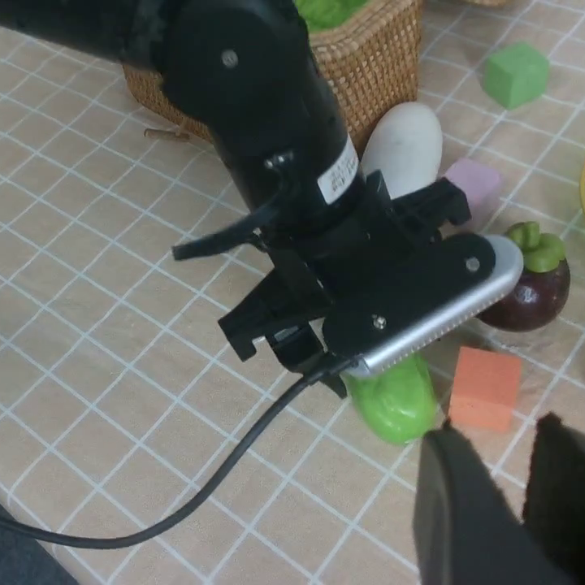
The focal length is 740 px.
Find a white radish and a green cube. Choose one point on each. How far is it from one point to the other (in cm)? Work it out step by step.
White radish: at (405, 146), depth ≈ 54.4 cm
Green cube: at (516, 72), depth ≈ 59.5 cm
Offset across the image ≈ 12.4 cm
Depth offset = 59.5 − 54.4 = 5.1 cm
Distance = √(offset across the image² + depth offset²) = √(12.4² + 5.1²) = 13.4 cm
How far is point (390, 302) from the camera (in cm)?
33.0
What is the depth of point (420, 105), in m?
0.575
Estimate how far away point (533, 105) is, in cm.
61.6
